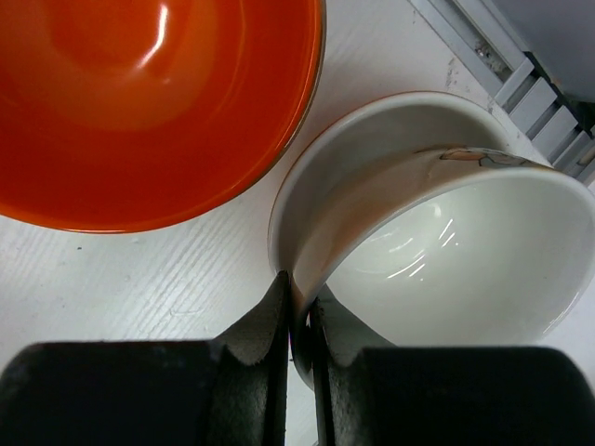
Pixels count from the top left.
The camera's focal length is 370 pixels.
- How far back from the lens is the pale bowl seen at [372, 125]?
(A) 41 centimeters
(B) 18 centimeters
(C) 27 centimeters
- B
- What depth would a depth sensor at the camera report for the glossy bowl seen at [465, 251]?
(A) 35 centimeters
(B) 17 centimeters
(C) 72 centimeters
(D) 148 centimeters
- B
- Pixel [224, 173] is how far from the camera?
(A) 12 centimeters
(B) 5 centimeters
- A
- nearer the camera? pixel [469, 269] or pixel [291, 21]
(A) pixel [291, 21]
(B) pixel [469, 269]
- A
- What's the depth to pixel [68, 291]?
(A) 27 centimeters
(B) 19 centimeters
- B
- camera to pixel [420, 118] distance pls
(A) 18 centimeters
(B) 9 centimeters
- A
